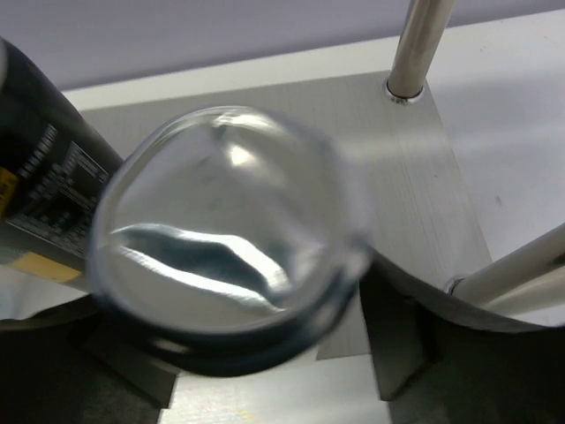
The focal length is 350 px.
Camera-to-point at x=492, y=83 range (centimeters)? 34.0 cm
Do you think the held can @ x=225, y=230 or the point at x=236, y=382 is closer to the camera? the held can @ x=225, y=230
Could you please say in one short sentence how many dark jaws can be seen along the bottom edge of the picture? There are two dark jaws.
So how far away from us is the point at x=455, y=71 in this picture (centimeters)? 34.9 cm
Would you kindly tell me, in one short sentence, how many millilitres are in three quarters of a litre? There are 750 millilitres in three quarters of a litre.
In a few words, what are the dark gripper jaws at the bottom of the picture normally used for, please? Grasping and holding objects
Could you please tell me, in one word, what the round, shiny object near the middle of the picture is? Can
